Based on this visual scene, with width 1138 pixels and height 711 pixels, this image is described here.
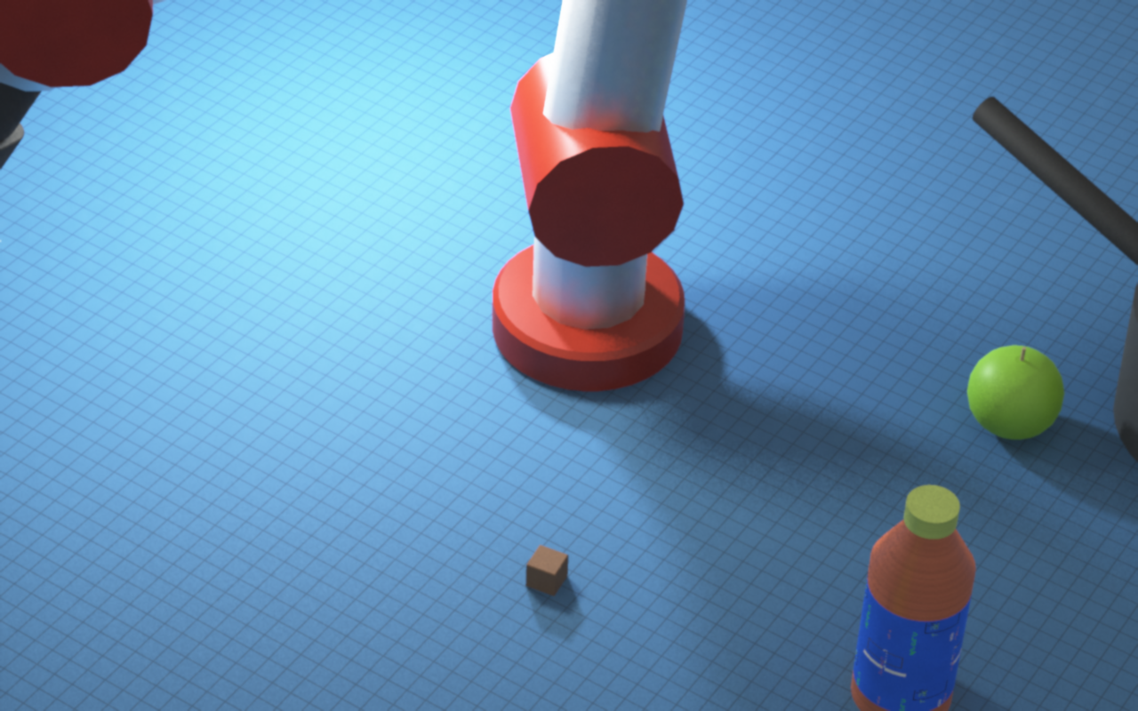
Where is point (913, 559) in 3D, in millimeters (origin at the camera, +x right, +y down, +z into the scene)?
(194, 115, 1557)

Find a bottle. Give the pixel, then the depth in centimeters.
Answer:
(915, 609), 156.5 centimeters

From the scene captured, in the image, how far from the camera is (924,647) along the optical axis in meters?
1.59

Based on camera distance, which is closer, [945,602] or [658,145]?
[945,602]

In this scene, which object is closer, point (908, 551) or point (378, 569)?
point (908, 551)

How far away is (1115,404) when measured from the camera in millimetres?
1839

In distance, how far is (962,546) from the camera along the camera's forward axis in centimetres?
156.9

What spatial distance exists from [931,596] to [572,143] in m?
0.38

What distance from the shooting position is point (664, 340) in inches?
72.47

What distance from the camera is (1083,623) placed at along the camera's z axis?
67.04 inches

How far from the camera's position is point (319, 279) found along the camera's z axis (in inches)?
75.61

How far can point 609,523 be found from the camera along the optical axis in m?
1.75

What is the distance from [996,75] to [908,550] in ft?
2.18

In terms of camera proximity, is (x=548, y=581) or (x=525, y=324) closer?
(x=548, y=581)

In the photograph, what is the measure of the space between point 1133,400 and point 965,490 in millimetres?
124

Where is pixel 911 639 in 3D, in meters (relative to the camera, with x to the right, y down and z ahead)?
(0.196, 0.162, 1.582)

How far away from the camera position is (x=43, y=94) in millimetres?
2067

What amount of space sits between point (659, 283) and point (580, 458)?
149 mm
